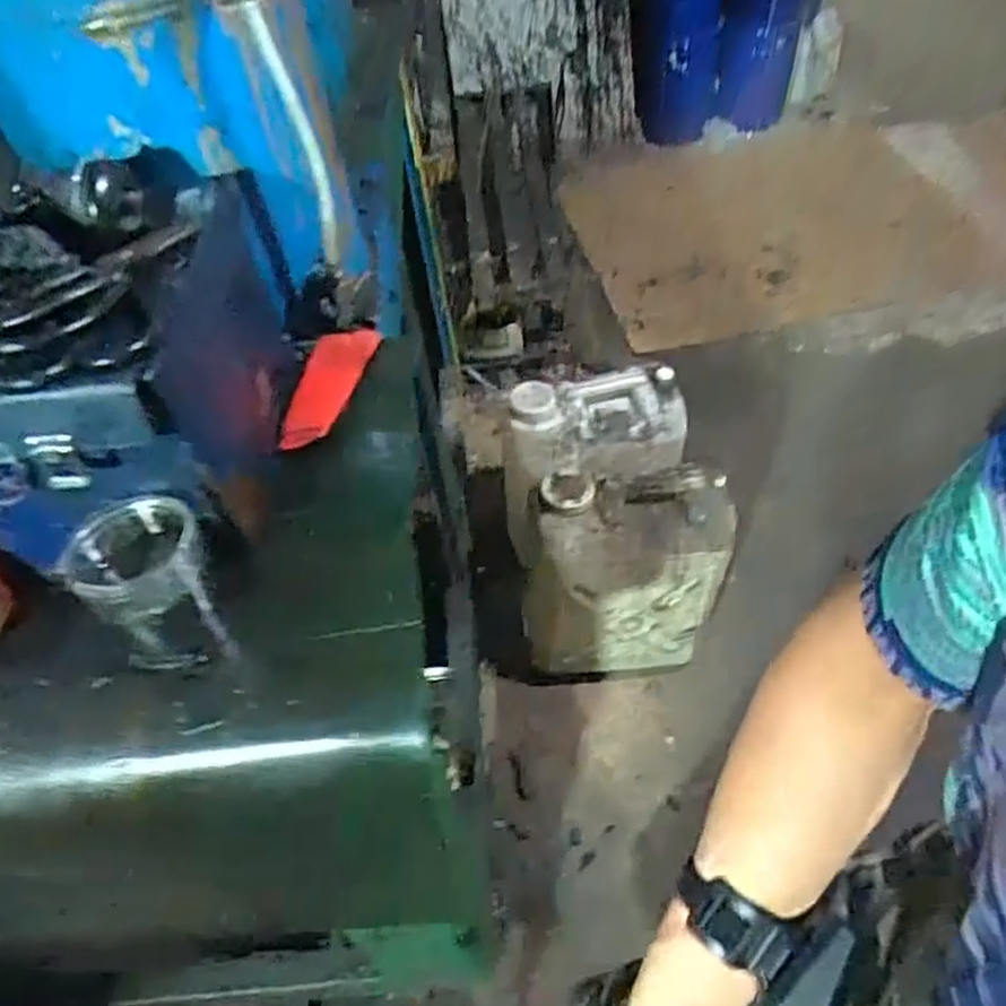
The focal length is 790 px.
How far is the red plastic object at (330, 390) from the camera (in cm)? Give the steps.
Edges: (355, 329), (288, 451)
True size ≈ 12.6 cm
Size in the image = √((355 − 288)² + (451 − 329)²) = 139 px
Depth = focal length × true size / size in the image = 790 × 12.6 / 139 = 71.6 cm
